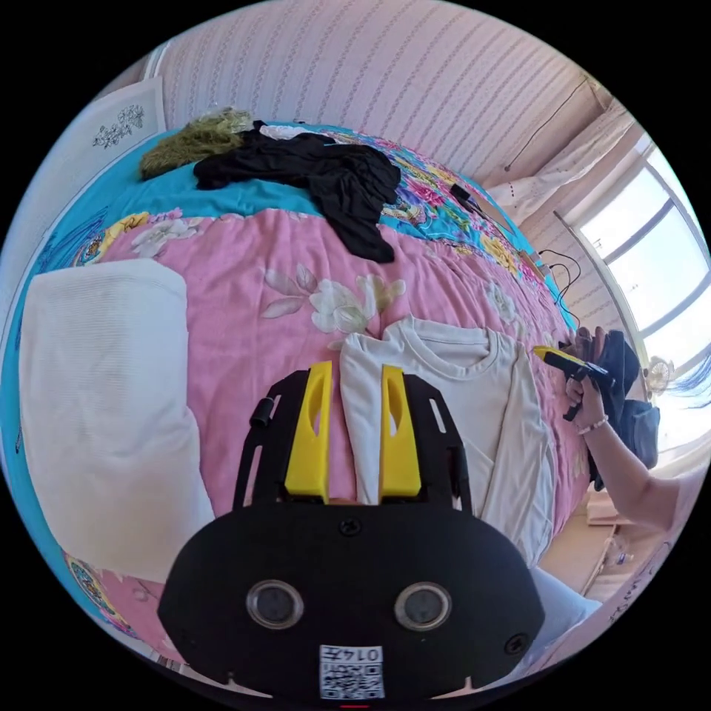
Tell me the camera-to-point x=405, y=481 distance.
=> In camera coordinates, point x=405, y=481 has a depth of 6.2 cm.
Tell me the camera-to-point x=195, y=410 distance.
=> In camera coordinates, point x=195, y=410 has a depth of 16.2 cm.
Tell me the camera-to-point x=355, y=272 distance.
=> In camera coordinates, point x=355, y=272 has a depth of 28.7 cm.
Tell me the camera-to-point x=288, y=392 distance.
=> In camera coordinates, point x=288, y=392 has a depth of 9.5 cm.
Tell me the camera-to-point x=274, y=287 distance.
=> In camera coordinates, point x=274, y=287 has a depth of 23.1 cm.
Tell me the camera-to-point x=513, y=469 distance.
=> In camera coordinates, point x=513, y=469 has a depth of 27.1 cm.
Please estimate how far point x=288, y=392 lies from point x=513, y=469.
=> The distance of point x=288, y=392 from point x=513, y=469 is about 38.8 cm.
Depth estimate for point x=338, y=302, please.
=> The distance between the lens and point x=338, y=302 is 26.0 cm.
